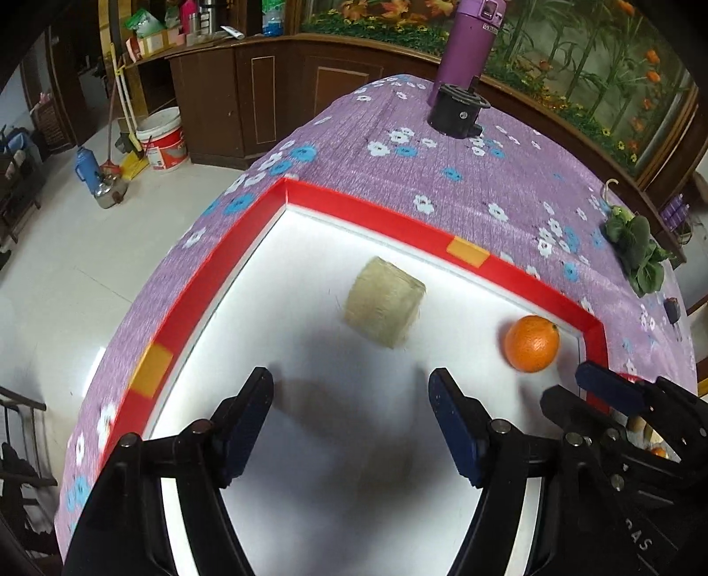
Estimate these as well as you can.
<question>At what distance from the camera does the purple flowered cloth at 486,186 appear? Give it in mm. Format: JSON</question>
<answer>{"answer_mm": 237}</answer>
<question>what depth is the orange at 532,343 at
Give it in mm. Format: JSON</question>
<answer>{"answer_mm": 122}</answer>
<question>Give me the direct distance from the orange at 532,343 to the purple flowered cloth at 486,186. Give it in mm. Format: JSON</question>
<answer>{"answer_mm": 185}</answer>
<question>Along the viewing direction, how far away is the spot at 553,381? Give it in mm. Format: JSON</question>
<answer>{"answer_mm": 142}</answer>
<question>How far off is the spot at 320,441 from whoever took this picture? Give it in mm. Format: JSON</question>
<answer>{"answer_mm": 113}</answer>
<question>Tell me whether the spot at 484,441 is closer to the camera than the spot at 221,87. Format: JSON</question>
<answer>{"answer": true}</answer>
<question>distance camera the spot at 390,506
Give it in mm. Format: JSON</question>
<answer>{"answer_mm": 100}</answer>
<question>In three-dimensional space, how far apart are the spot at 390,506 and the spot at 221,87? Give it in mm. Format: JSON</question>
<answer>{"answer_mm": 1408}</answer>
